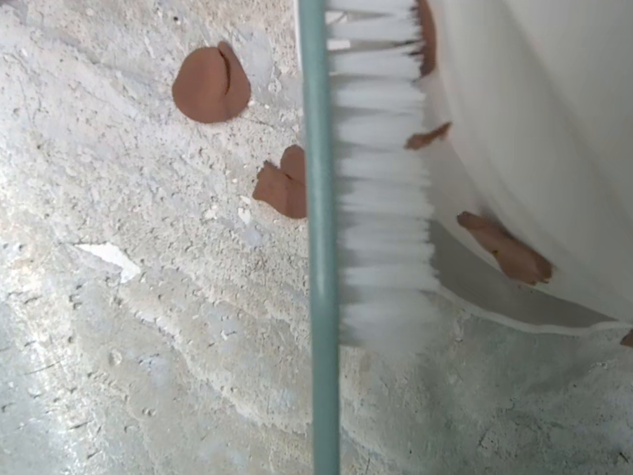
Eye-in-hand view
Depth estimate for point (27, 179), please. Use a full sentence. From the viewpoint of this photo, point (27, 179) is 151mm away.
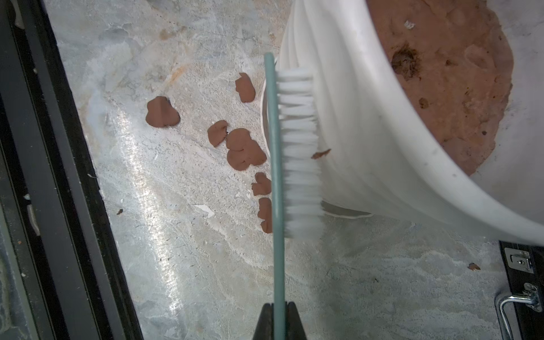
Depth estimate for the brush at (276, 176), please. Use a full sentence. From the viewpoint of this photo, the brush at (276, 176) is 77mm away.
